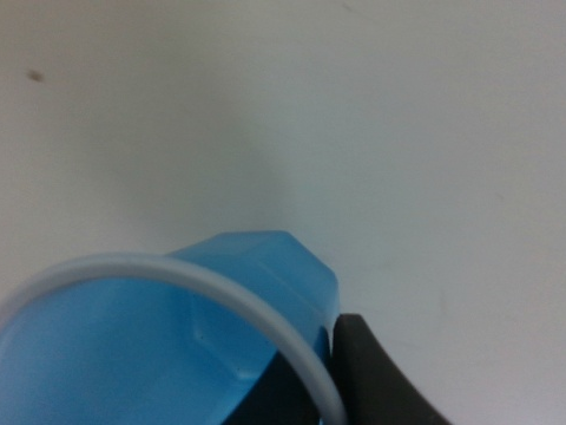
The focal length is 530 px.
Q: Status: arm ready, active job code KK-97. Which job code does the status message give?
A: KK-97
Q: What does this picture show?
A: A close-up of a blue cup with a pale rim next to a dark gripper part, above a plain light grey surface.
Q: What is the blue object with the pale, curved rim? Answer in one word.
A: Cup
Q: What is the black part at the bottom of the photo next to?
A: The blue cup
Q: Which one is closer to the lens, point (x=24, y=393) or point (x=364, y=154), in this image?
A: Closer: point (x=24, y=393)
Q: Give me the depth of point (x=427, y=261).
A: The depth is 19.3 cm.
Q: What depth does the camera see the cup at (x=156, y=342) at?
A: Approximately 17.2 cm.
